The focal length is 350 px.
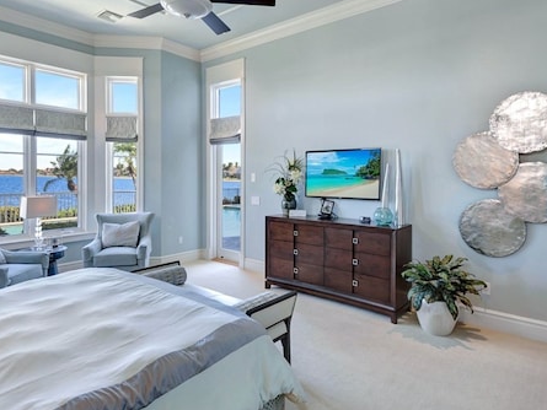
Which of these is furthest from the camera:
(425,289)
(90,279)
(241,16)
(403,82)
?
(241,16)

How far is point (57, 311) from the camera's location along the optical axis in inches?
76.8

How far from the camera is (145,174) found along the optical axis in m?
5.43

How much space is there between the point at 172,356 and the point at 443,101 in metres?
3.41

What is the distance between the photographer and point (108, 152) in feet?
17.6

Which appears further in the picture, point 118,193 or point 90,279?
point 118,193

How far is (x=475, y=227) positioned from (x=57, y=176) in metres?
5.35

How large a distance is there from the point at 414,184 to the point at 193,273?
10.8 ft

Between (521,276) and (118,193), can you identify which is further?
(118,193)

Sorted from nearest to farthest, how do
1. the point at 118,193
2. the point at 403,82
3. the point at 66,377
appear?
the point at 66,377 → the point at 403,82 → the point at 118,193

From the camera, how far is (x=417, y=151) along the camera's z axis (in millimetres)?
3711

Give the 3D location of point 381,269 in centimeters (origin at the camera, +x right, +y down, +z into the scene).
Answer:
(108, 64, 355)

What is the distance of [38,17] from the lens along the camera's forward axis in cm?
456

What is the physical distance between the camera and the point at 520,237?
10.3ft

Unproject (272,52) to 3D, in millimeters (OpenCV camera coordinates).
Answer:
(-16, -2213, 4916)

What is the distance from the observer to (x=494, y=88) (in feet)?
10.6

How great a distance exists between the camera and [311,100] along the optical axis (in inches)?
179

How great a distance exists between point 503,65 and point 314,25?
7.52 ft

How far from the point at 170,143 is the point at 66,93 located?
1.61m

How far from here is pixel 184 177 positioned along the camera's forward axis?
5.80m

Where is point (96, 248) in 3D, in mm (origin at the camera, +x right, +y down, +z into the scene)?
(-2230, 538, 4466)

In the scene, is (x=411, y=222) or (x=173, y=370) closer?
(x=173, y=370)

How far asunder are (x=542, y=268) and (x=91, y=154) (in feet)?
18.7
